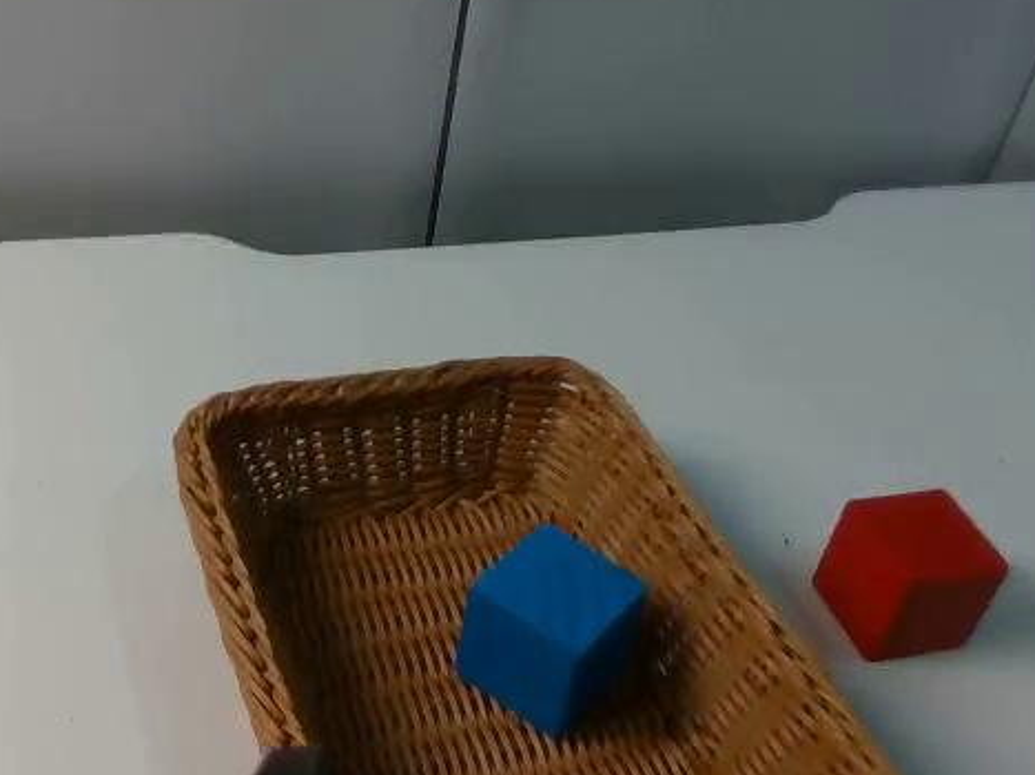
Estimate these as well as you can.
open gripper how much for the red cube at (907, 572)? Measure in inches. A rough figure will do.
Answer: 3 inches
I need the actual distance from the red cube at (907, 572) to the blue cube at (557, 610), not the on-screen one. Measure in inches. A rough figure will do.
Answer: 6 inches
